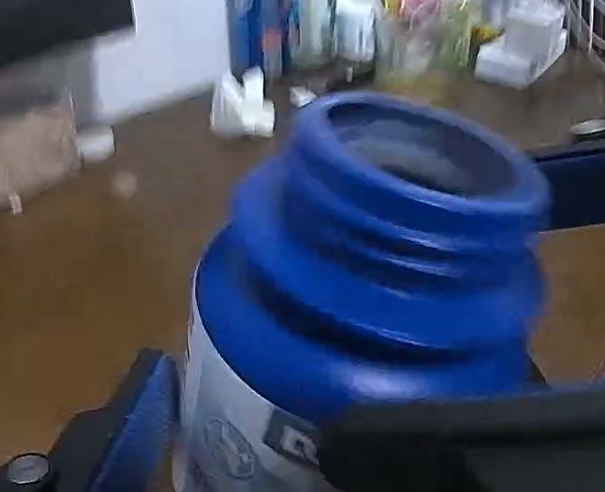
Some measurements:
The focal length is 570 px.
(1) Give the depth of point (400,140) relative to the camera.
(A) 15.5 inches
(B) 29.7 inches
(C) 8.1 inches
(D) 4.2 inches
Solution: D
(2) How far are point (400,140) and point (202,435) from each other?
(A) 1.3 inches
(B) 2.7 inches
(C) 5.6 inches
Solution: B
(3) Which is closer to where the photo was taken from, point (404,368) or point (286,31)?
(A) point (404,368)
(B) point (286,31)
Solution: A
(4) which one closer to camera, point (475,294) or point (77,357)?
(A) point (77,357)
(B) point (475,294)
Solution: B
